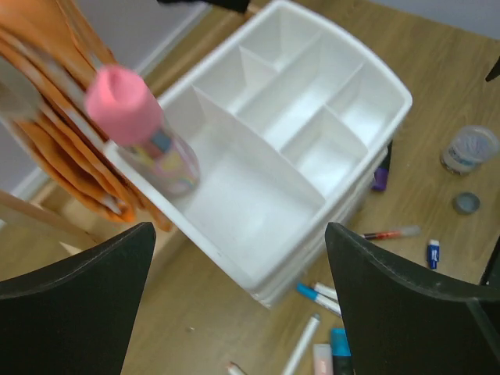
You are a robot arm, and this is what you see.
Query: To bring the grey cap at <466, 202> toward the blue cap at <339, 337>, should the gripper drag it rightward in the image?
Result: no
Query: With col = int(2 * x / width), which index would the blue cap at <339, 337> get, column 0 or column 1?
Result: column 1
